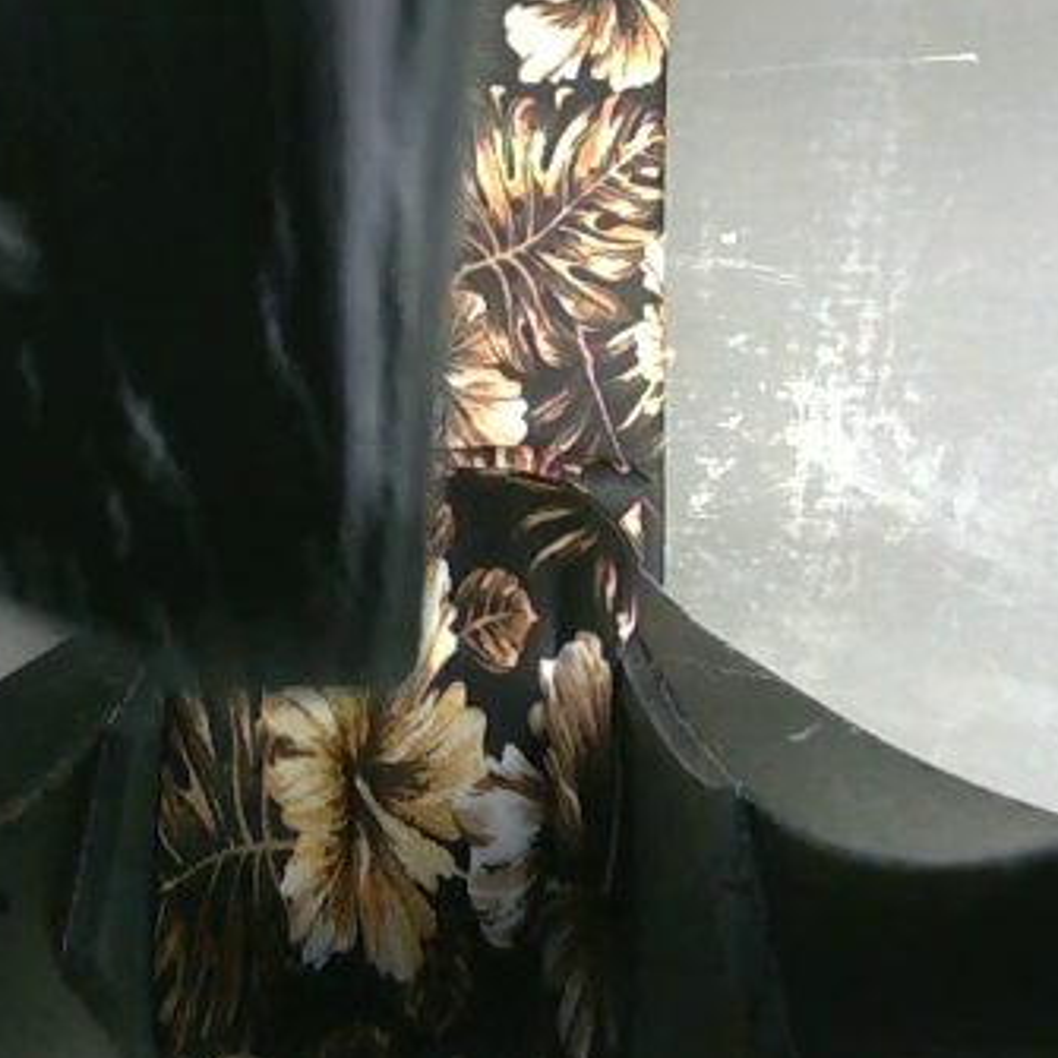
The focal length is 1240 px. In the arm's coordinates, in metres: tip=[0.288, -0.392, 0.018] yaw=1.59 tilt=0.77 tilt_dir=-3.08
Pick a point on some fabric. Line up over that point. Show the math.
Fabric: at (386, 945)
Spot straight below the gripper: (401, 548)
Gap right in the image ≈ 0.001 m
Gap up in the image ≈ -0.026 m
Image right, in the arm's axes = (cos(yaw), sin(yaw)) = (cos(1.59), sin(1.59)) = (-0.019, 1.000)
Image up, in the arm's axes = (-sin(yaw), cos(yaw)) = (-1.000, -0.019)
Move = gap right * image right + gap up * image up = 0.001 * (-0.019, 1.000) + (-0.026) * (-1.000, -0.019) = (0.026, 0.001) m
Goal = tip + move = (0.288, -0.392) + (0.026, 0.001) = (0.314, -0.391) m
Distance to move = sqrt(0.026^2 + 0.001^2) = 0.026 m
Lined up before moving (within 0.02 m)? 0.026 >= 0.02, so no
